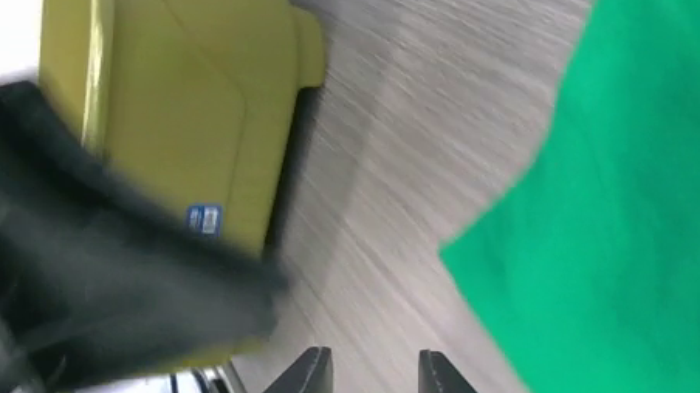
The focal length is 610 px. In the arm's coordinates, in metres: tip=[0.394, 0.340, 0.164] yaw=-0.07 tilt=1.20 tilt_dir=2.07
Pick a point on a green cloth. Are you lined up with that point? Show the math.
Green cloth: pixel (671, 277)
Where the gripper would land if lowered straight down: (649, 341)
Offset right in the image ≈ 0.008 m
Offset up in the image ≈ 0.023 m
Image right, in the arm's axes = (cos(yaw), sin(yaw)) = (cos(-0.07), sin(-0.07)) = (0.998, -0.070)
Image up, in the arm's axes = (-sin(yaw), cos(yaw)) = (0.070, 0.998)
Move = offset right × image right + offset up × image up = 0.008 × (0.998, -0.070) + 0.023 × (0.070, 0.998) = (0.010, 0.022) m
Target = tip + move = (0.394, 0.340) + (0.010, 0.022) = (0.404, 0.362) m
Distance to move = √(0.010² + 0.022²) = 0.024 m
Lined up (within 0.02 m)? 0.024 ≥ 0.02, so no
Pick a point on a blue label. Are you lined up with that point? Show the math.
Blue label: pixel (211, 217)
Where the gripper would land if lowered straight down: (649, 341)
Offset right in the image ≈ -0.328 m
Offset up in the image ≈ 0.077 m
Image right, in the arm's axes = (cos(yaw), sin(yaw)) = (cos(-0.07), sin(-0.07)) = (0.998, -0.070)
Image up, in the arm's axes = (-sin(yaw), cos(yaw)) = (0.070, 0.998)
Move = offset right × image right + offset up × image up = -0.328 × (0.998, -0.070) + 0.077 × (0.070, 0.998) = (-0.322, 0.100) m
Target = tip + move = (0.394, 0.340) + (-0.322, 0.100) = (0.072, 0.440) m
Distance to move = √((-0.322)² + 0.100²) = 0.337 m
Lined up (within 0.02 m)? 0.337 ≥ 0.02, so no
